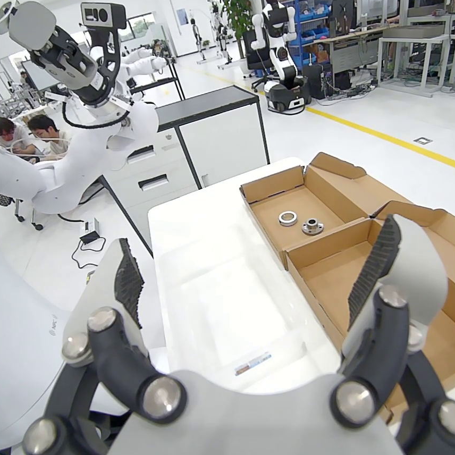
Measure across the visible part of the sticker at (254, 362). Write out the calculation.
Physical size ≈ 6.8 cm
Opposite edges: (235, 372), (271, 354)
Size in pixels = √((271 − 235)² + (372 − 354)²) = 40 px
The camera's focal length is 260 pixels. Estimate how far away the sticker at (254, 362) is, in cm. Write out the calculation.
Distance from the camera = focal length × physical size / size in pixels = 260 × 6.8 / 40 = 44.2 cm
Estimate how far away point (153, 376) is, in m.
0.062
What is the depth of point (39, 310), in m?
0.375
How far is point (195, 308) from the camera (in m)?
0.548
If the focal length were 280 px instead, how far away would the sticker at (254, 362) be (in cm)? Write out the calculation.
Distance from the camera = focal length × physical size / size in pixels = 280 × 6.8 / 40 = 47.6 cm
